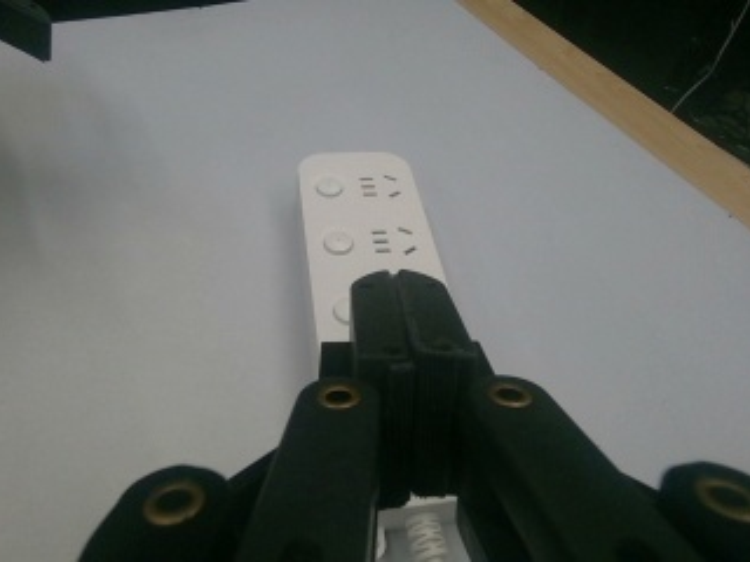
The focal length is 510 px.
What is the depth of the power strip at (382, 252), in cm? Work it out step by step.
Physical size ≈ 6.5 cm
Endpoints: (308, 259), (434, 248)
Apparent size = √((434 − 308)² + (259 − 248)²) = 126 px
Distance from the camera = focal length × physical size ÷ apparent size = 510 × 6.5 ÷ 126 = 26.3 cm
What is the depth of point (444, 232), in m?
0.316
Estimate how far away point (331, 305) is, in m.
0.236
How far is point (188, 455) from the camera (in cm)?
22.1
